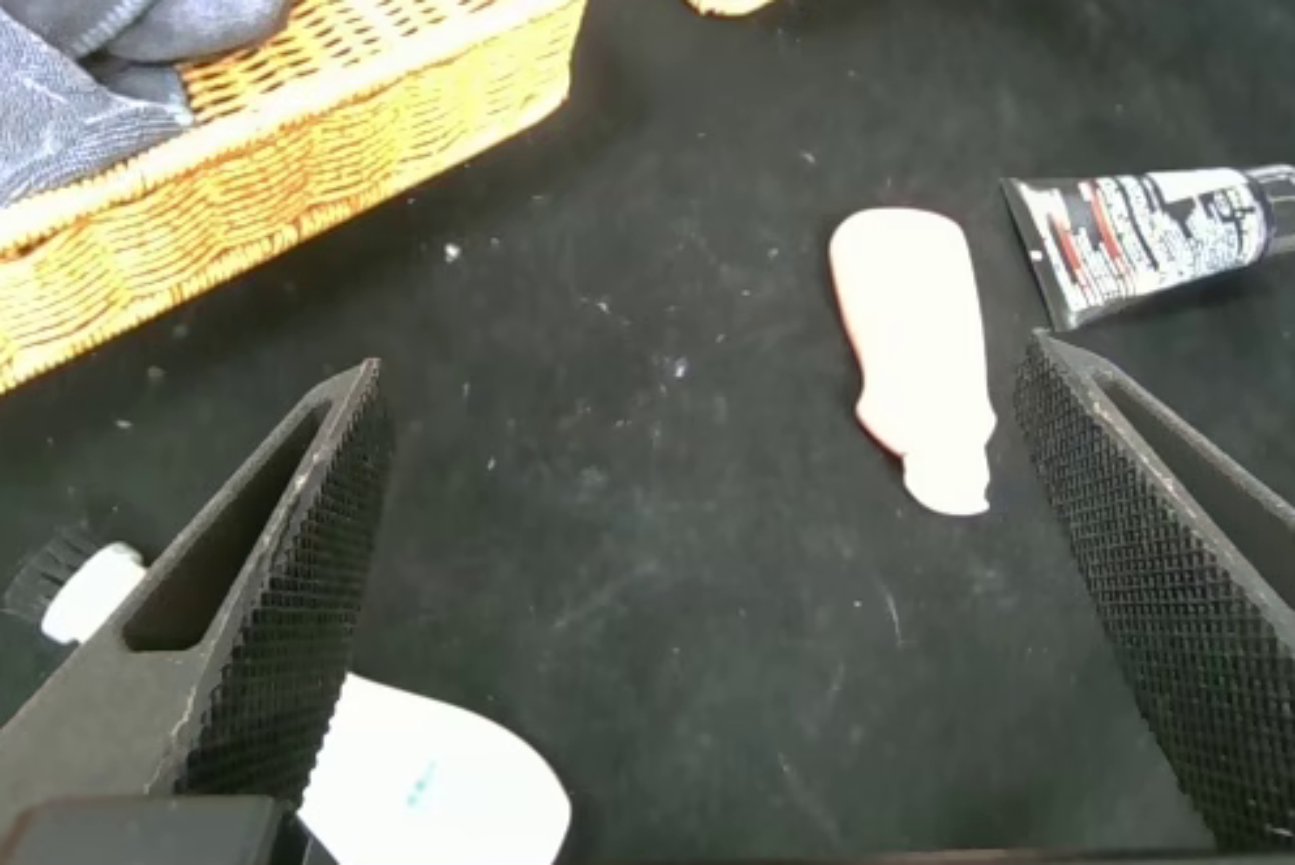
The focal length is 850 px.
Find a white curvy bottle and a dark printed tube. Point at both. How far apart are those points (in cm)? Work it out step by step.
White curvy bottle: pixel (904, 280), depth ≈ 31.2 cm
Dark printed tube: pixel (1126, 236), depth ≈ 36.4 cm
Offset across the image ≈ 11.7 cm
Depth offset = 36.4 − 31.2 = 5.2 cm
Straight-line distance = √(offset across the image² + depth offset²) = √(11.7² + 5.2²) = 12.8 cm
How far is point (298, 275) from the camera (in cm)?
27.7
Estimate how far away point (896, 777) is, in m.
0.27
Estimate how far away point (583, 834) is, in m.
0.24
